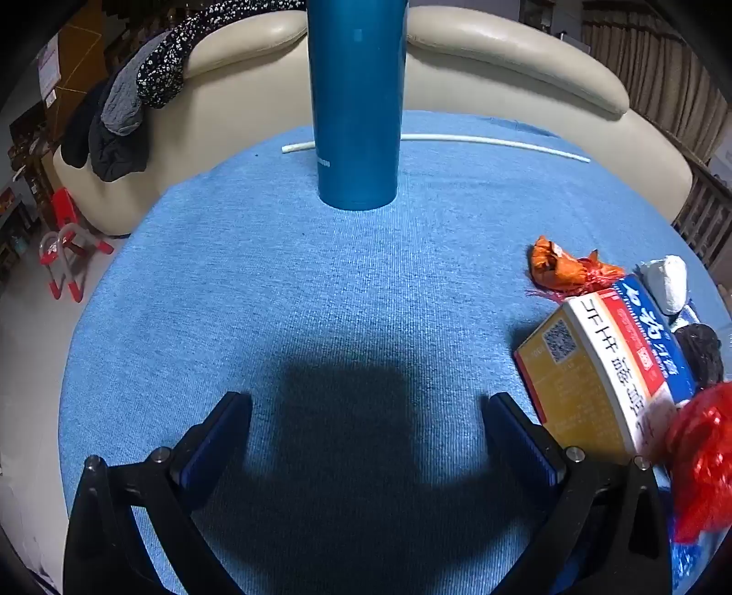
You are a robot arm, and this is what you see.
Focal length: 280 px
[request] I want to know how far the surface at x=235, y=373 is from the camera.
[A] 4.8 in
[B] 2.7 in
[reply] A
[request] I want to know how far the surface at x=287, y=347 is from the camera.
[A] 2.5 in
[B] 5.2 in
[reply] B
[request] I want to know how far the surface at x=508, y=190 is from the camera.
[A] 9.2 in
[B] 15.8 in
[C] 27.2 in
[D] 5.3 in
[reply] A
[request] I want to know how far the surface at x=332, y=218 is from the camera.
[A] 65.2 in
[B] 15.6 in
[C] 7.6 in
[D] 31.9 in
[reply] C
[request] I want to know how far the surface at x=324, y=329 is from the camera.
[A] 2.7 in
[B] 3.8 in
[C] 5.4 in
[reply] C
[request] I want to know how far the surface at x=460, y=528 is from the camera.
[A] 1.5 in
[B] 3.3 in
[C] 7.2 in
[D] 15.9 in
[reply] B
